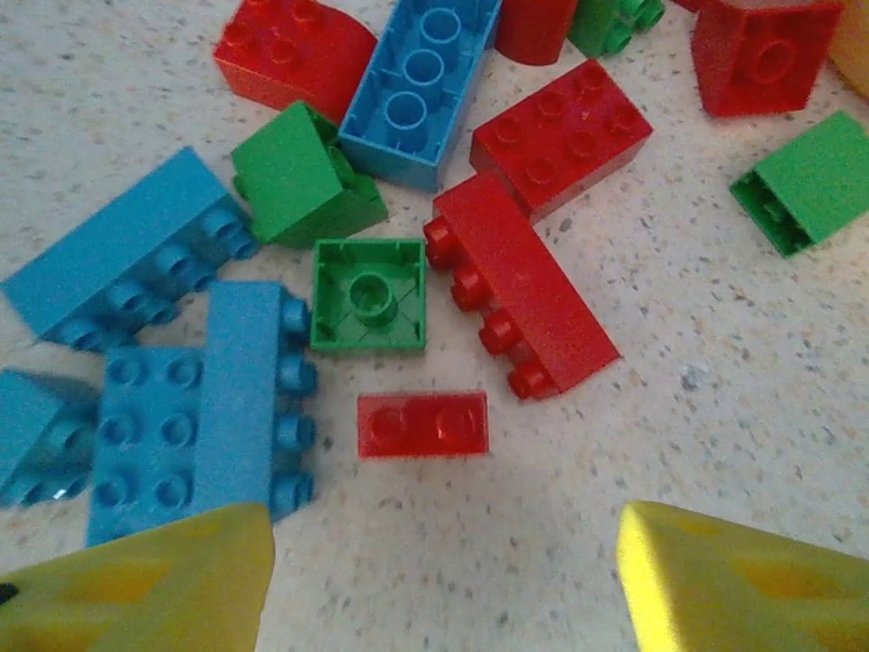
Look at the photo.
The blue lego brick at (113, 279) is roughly 38 mm across.
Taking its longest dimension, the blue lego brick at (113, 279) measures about 62 mm.
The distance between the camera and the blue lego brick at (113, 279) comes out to 140 mm.
